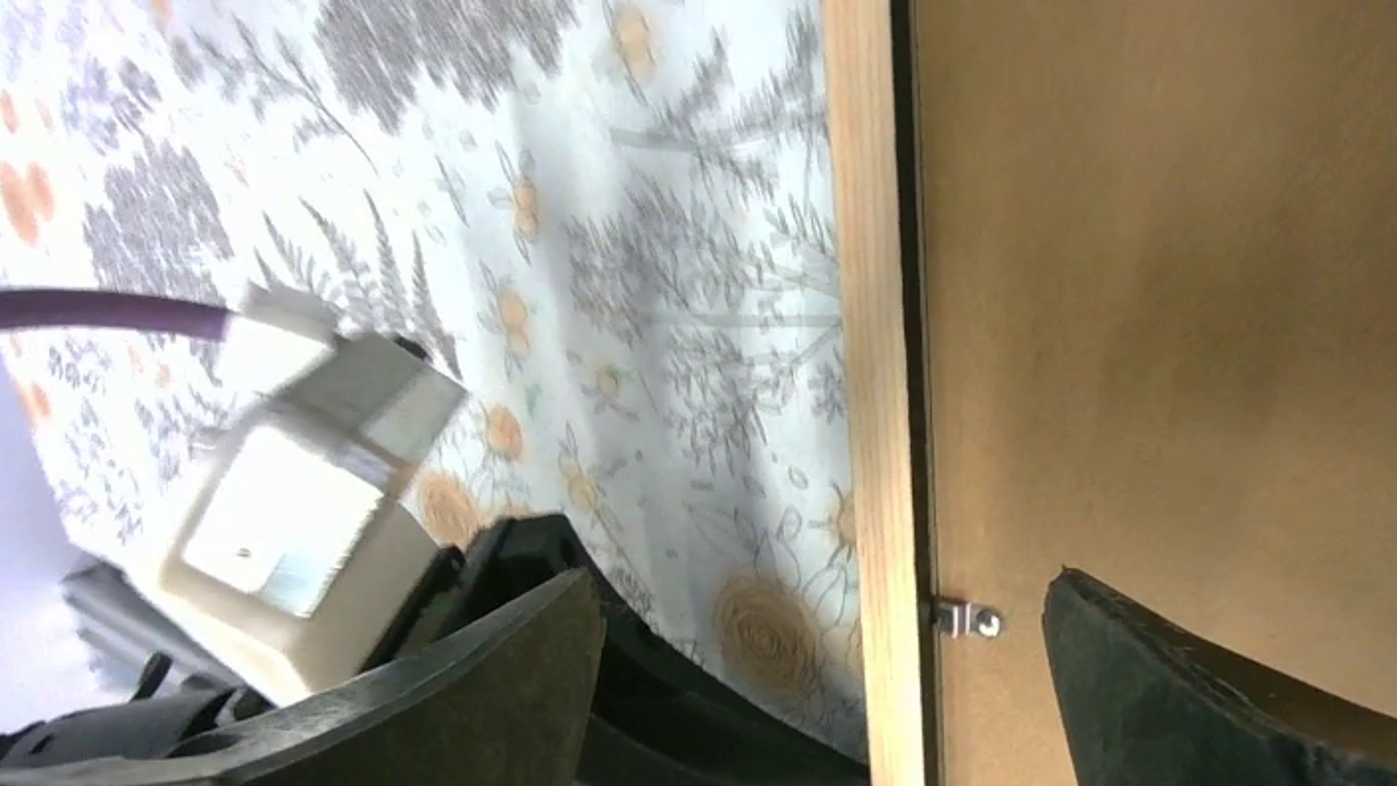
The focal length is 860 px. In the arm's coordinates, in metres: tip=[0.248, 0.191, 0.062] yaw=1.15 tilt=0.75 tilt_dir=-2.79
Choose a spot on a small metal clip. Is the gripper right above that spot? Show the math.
Small metal clip: pixel (966, 618)
Spot straight below the gripper: (955, 493)
Offset right in the image ~ 0.004 m
Offset up in the image ~ -0.031 m
Image right, in the arm's axes = (cos(yaw), sin(yaw)) = (cos(1.15), sin(1.15)) = (0.408, 0.913)
Image up, in the arm's axes = (-sin(yaw), cos(yaw)) = (-0.913, 0.408)
Move = offset right * image right + offset up * image up = 0.004 * (0.408, 0.913) + (-0.031) * (-0.913, 0.408) = (0.030, -0.009) m
Target = tip + move = (0.248, 0.191) + (0.030, -0.009) = (0.278, 0.182) m
Distance to move = sqrt(0.030**2 + (-0.009)**2) = 0.031 m
Lined up (within 0.02 m)? 0.031 >= 0.02, so no
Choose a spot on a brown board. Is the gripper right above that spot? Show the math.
Brown board: pixel (1291, 206)
Spot straight below the gripper: (955, 493)
Offset right in the image ~ 0.058 m
Offset up in the image ~ 0.063 m
Image right, in the arm's axes = (cos(yaw), sin(yaw)) = (cos(1.15), sin(1.15)) = (0.408, 0.913)
Image up, in the arm's axes = (-sin(yaw), cos(yaw)) = (-0.913, 0.408)
Move = offset right * image right + offset up * image up = 0.058 * (0.408, 0.913) + 0.063 * (-0.913, 0.408) = (-0.034, 0.079) m
Target = tip + move = (0.248, 0.191) + (-0.034, 0.079) = (0.214, 0.270) m
Distance to move = sqrt((-0.034)**2 + 0.079**2) = 0.086 m
Lined up (within 0.02 m)? 0.086 >= 0.02, so no
